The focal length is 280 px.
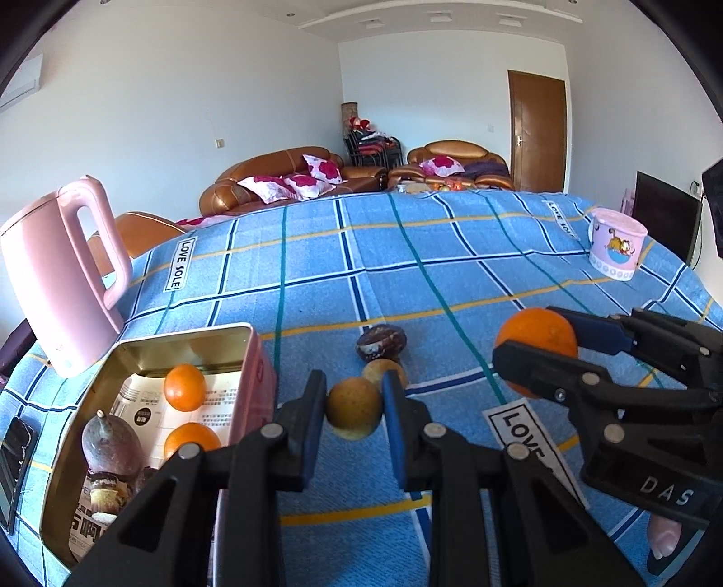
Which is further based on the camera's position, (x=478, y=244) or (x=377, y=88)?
(x=377, y=88)

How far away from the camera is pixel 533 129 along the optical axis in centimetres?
270.3

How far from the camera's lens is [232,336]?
18.6cm

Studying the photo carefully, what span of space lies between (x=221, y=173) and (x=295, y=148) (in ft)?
3.182

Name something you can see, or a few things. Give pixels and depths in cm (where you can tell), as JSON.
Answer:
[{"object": "brown-green fruit", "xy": [384, 368]}, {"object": "open pink tin", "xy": [260, 384], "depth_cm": 16.1}, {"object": "pink cartoon cup", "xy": [617, 249]}, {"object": "pink kettle", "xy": [59, 280]}, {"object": "purple fruit", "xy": [111, 446]}, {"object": "small yellow-brown fruit", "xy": [354, 414], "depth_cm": 10.4}]

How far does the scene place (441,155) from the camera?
3.131m

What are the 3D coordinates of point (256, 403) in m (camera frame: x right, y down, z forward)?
(-0.057, 0.056, 0.149)

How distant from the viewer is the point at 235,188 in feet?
6.717

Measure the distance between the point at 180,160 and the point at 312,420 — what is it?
2.628 meters

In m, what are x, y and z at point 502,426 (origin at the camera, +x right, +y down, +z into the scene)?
(0.095, 0.075, 0.145)

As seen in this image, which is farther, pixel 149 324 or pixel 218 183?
pixel 218 183

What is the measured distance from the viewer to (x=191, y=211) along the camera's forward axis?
2.067 m

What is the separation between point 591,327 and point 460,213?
0.301m

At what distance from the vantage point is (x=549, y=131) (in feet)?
8.490

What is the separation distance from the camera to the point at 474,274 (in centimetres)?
28.9

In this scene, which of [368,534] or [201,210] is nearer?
[368,534]

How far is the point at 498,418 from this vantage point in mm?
151

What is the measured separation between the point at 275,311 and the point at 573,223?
513 millimetres
